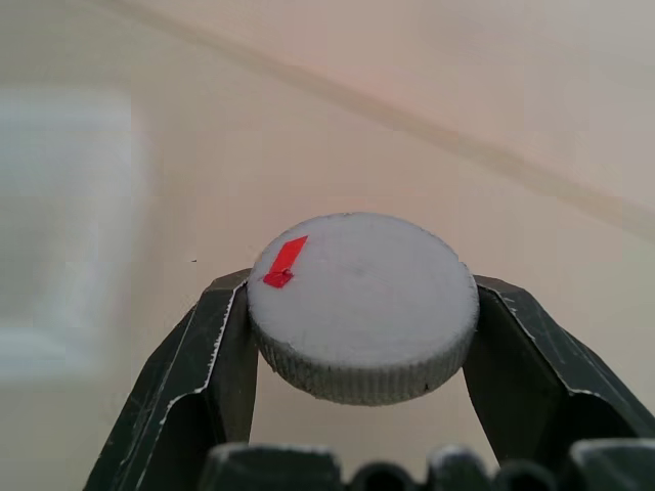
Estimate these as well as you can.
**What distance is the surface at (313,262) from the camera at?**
Maybe 9 cm.

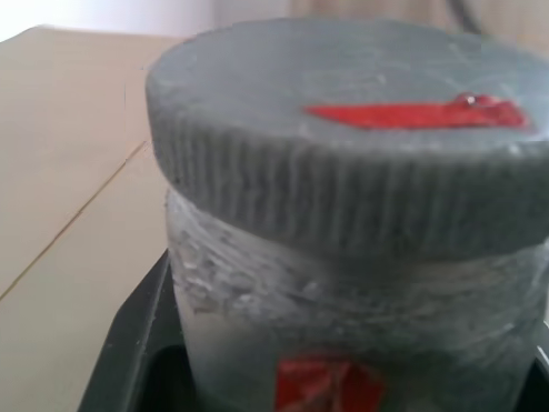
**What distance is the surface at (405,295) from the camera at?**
Maybe 5 cm.

